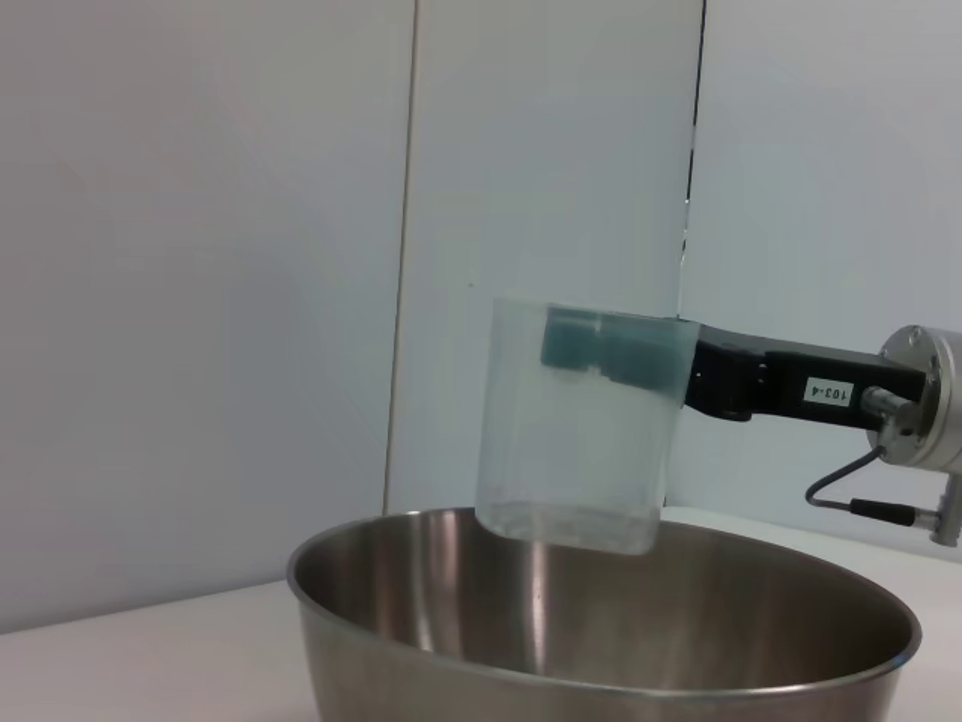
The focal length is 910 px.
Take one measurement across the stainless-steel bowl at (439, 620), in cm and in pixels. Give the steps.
Physical size ≈ 19.9 cm
Opposite edges: (302, 615), (913, 615)
Size in the image = 913 − 302 = 611 px
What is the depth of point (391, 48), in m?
0.634
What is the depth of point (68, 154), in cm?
48.3
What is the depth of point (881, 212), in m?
0.813
